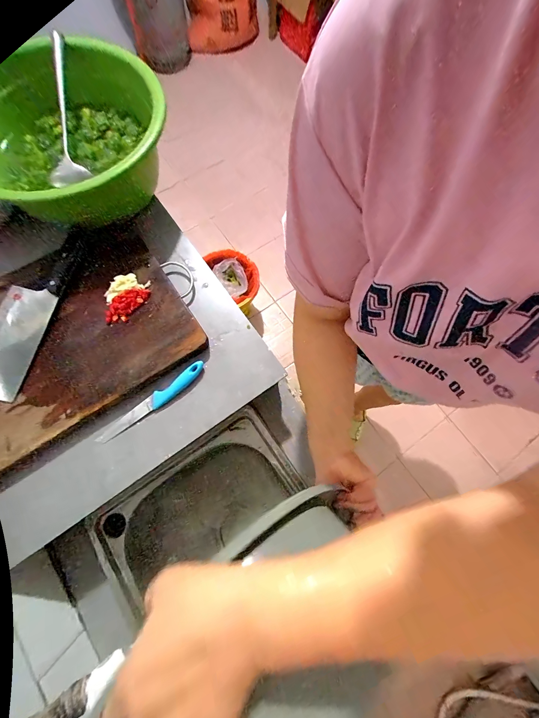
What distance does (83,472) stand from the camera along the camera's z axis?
412 millimetres

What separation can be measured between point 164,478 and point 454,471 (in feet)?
3.56

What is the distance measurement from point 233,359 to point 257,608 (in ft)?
1.12

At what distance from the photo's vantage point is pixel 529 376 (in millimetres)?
202

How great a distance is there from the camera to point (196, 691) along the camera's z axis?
0.521 ft

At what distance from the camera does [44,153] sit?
1.560ft

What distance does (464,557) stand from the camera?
0.17 metres

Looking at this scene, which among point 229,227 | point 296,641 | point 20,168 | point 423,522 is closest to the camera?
point 296,641

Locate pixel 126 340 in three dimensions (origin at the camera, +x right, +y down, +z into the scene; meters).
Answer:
(-0.231, -0.031, 0.447)

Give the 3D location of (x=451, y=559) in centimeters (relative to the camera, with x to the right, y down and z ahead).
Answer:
(11.2, 12.3, 17.0)

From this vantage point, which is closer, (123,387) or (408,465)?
(123,387)

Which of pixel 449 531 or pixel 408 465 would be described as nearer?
pixel 449 531

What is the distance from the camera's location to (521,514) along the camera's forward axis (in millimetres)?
172

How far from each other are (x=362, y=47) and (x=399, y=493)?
49.57 inches

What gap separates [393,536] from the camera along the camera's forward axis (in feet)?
0.61

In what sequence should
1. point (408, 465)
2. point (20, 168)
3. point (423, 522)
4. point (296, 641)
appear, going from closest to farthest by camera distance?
point (296, 641)
point (423, 522)
point (20, 168)
point (408, 465)

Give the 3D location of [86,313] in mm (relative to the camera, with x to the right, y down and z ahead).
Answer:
(-293, -74, 443)

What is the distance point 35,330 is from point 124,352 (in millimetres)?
138

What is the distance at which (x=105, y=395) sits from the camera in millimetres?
419

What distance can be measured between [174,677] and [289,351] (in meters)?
1.12

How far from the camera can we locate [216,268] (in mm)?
1001

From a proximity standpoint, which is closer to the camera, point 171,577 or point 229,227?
point 171,577

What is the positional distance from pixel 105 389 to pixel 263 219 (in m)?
1.11
